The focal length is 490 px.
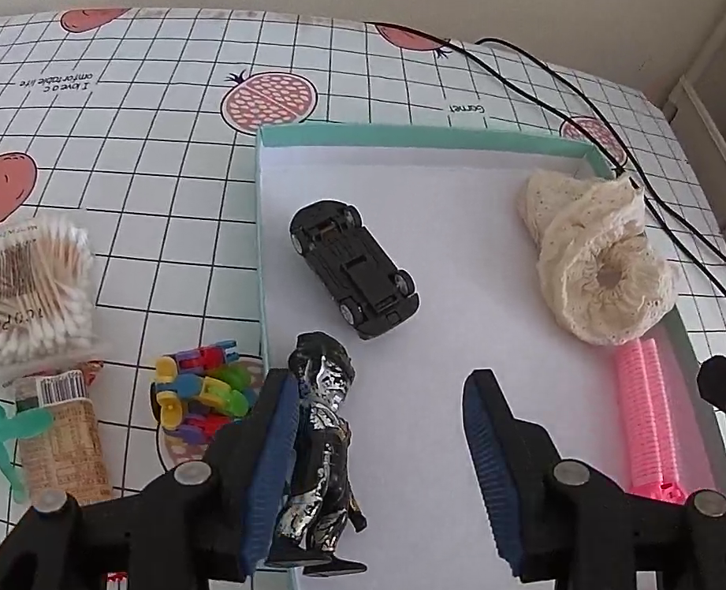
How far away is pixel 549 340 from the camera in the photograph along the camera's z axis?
0.819 ft

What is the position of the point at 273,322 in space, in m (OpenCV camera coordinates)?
(-0.043, 0.013, 0.230)

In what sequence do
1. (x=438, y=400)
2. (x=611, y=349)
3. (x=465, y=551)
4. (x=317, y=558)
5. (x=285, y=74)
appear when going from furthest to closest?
(x=285, y=74) → (x=611, y=349) → (x=438, y=400) → (x=465, y=551) → (x=317, y=558)

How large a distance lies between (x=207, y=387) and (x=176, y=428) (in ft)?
0.07

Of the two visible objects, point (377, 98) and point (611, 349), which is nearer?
point (611, 349)

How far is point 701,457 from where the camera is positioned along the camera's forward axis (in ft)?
0.71

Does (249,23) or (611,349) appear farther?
(249,23)

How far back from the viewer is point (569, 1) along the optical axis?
15.88 inches

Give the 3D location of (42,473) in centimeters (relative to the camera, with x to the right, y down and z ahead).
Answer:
(-13.0, 7.5, 15.6)

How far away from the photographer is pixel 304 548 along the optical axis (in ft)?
0.49

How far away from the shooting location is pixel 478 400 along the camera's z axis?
0.10m

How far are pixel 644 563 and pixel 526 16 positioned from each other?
1.672 feet

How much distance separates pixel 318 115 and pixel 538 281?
0.18 m

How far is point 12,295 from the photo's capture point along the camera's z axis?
0.605ft

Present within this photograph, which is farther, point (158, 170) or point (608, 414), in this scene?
point (158, 170)

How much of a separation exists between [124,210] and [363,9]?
328 mm

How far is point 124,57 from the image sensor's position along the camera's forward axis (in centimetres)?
30.9

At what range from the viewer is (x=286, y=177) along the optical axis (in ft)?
0.88

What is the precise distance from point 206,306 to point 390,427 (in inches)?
4.16

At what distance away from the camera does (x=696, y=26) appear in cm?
39.6

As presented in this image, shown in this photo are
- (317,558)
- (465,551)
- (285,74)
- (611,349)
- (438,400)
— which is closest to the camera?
(317,558)

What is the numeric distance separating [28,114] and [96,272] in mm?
157

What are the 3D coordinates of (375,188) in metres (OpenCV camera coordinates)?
(0.007, -0.062, 0.277)
